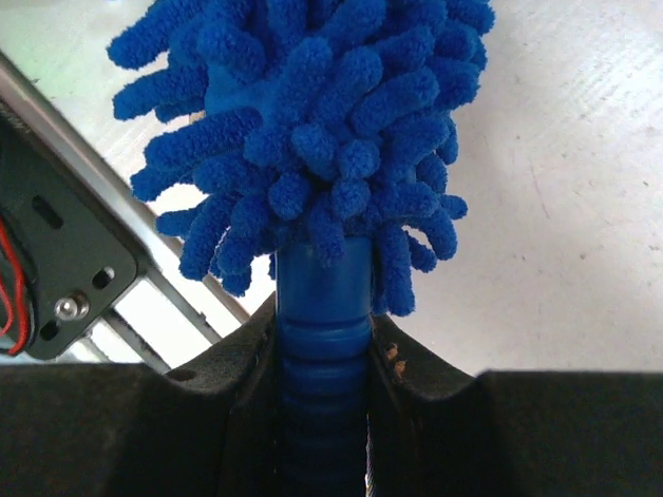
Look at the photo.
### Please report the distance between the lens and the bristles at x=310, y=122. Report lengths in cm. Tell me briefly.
8.5 cm.

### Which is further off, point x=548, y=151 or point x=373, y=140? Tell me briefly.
point x=548, y=151

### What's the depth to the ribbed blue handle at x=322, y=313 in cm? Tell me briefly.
Its depth is about 9.8 cm.

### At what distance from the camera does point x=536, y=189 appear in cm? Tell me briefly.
Roughly 17.0 cm.

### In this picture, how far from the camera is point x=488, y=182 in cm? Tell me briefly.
Around 17.1 cm.

